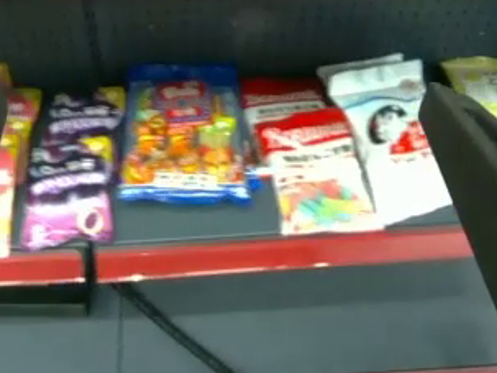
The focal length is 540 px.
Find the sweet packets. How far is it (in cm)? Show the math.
Pixel: (177, 132)
Opposite edges: (123, 133), (243, 133)
Span in the image = 243 - 123 = 120 px
Actual span ≈ 15.7 cm
Depth = focal length * actual span / span in the image = 540 * 15.7 / 120 = 70.7 cm
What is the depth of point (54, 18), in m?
0.73
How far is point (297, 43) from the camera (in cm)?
78.8
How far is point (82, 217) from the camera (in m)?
0.63
